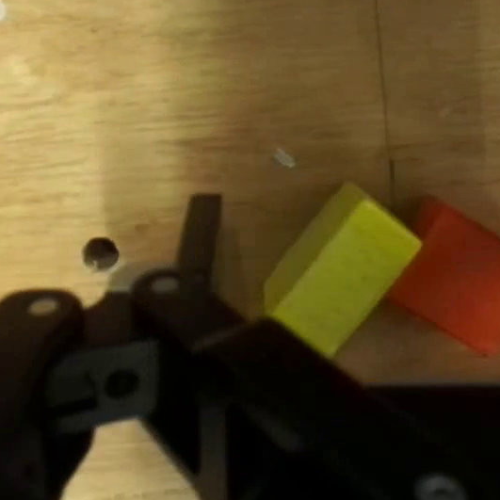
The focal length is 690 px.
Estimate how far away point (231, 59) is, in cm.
18.0
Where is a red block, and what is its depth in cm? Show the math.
Position in the image: (470, 282)
Endpoints: (432, 324), (490, 231)
Apparent size = √((490 - 432)² + (324 - 231)²) = 110 px
True size ≈ 2.7 cm
Depth = focal length · true size / apparent size = 690 · 2.7 / 110 = 16.9 cm
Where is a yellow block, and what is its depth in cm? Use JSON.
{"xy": [344, 275], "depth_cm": 15.7}
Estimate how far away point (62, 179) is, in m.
0.183
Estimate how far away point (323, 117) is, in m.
0.182
